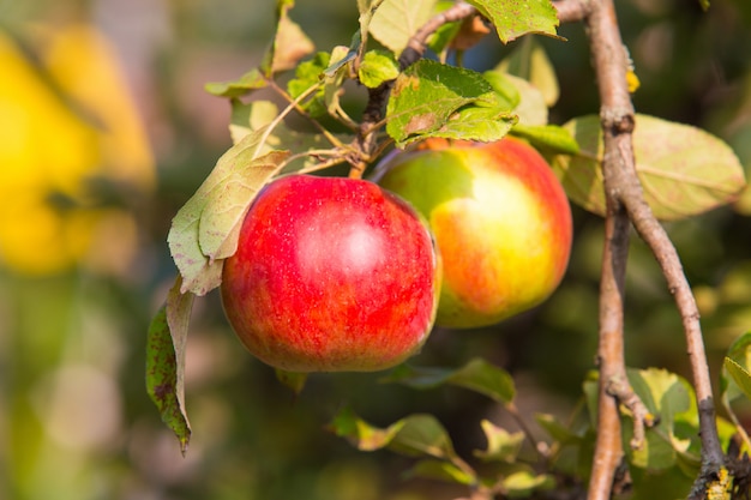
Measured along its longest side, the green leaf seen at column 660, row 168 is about 7.6 centimetres.
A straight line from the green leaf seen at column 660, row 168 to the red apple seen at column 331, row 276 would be 17.0 centimetres long.
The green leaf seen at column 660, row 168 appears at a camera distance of 57.5 centimetres.
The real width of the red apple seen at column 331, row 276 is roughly 7.2 centimetres.
